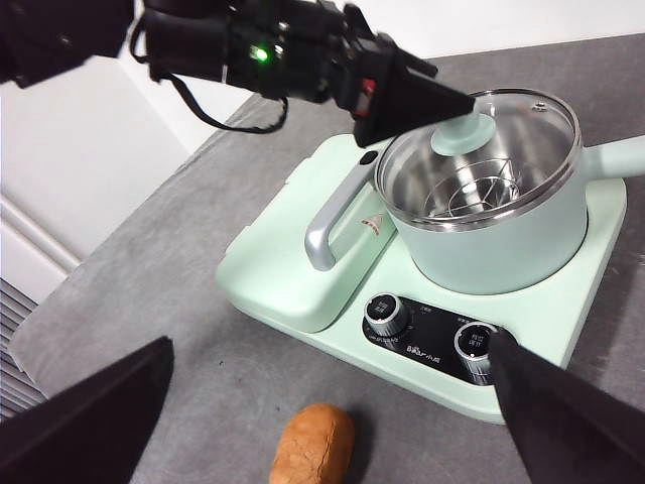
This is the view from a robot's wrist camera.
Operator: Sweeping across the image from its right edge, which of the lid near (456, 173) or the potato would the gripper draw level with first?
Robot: The lid.
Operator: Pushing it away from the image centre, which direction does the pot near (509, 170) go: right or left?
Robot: Right.
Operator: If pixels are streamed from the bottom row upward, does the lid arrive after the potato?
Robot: Yes.
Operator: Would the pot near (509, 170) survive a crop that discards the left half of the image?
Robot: Yes.
